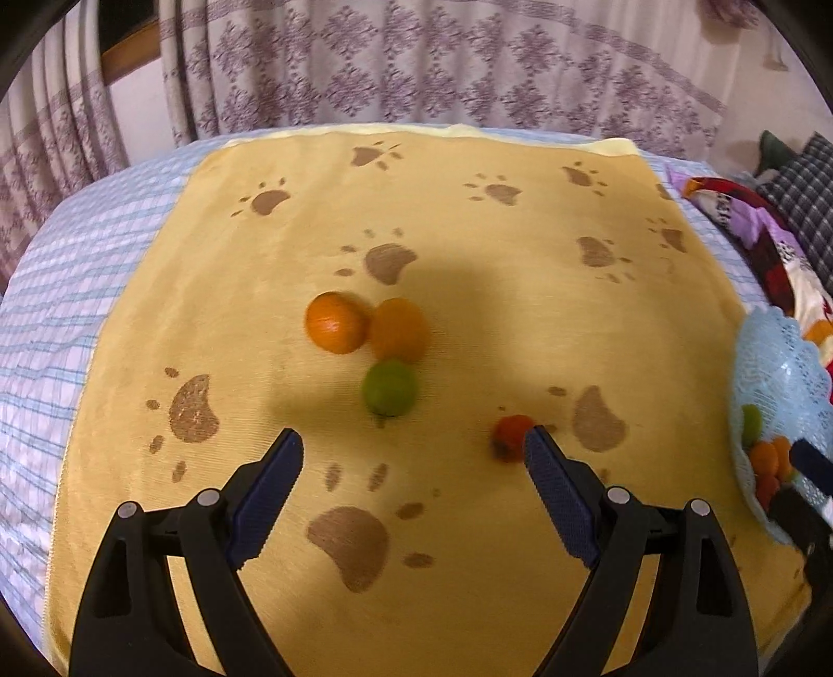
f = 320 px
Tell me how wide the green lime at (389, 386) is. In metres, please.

Probably around 0.028 metres.

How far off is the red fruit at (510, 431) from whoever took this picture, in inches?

Roughly 6.1 inches.

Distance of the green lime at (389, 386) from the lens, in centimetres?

Depth: 15.9 centimetres.

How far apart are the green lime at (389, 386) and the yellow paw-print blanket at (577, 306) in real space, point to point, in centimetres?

Just about 15.6 centimetres.

